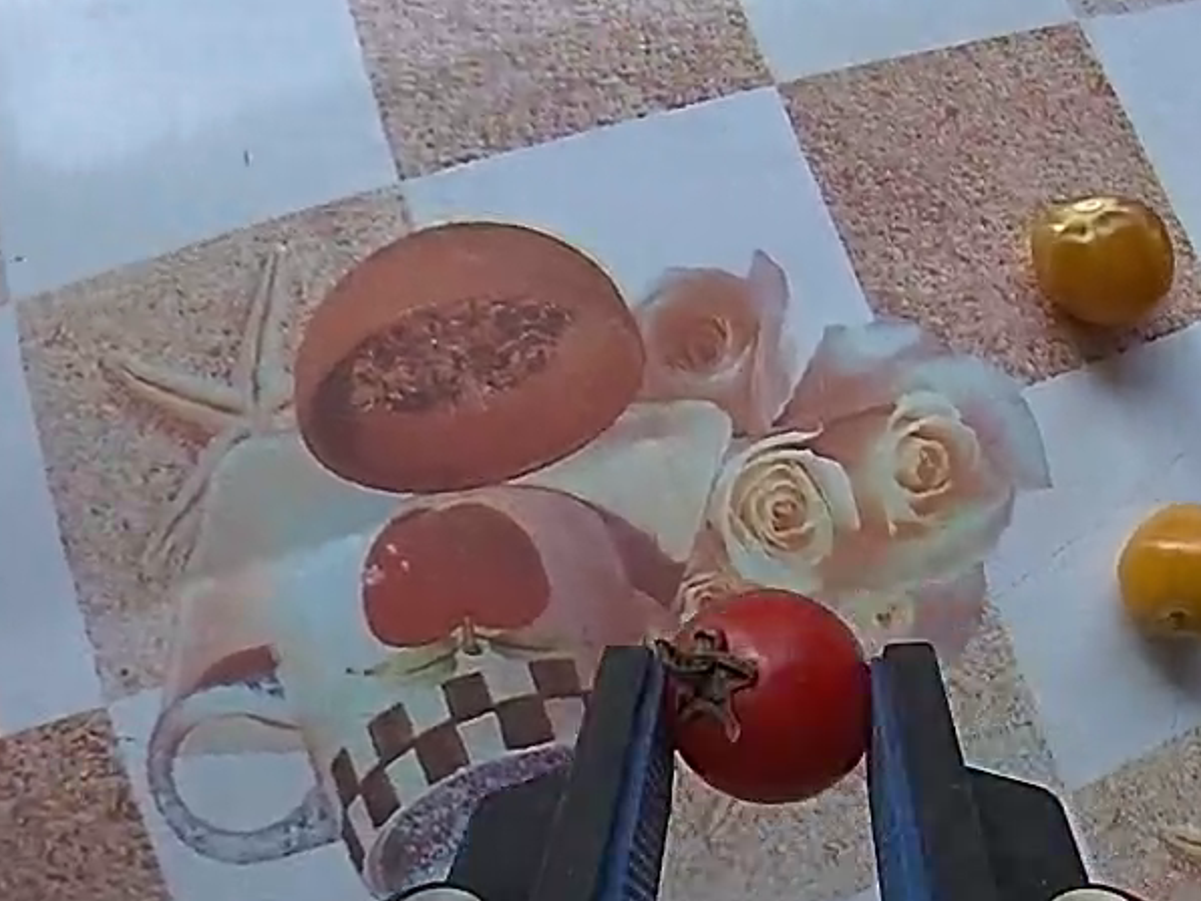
1. Quick check: width of the red cherry tomato in mm?
Approximately 18 millimeters.
2. Estimate the camera's range to the red cherry tomato. Answer in mm.
Approximately 114 millimeters.
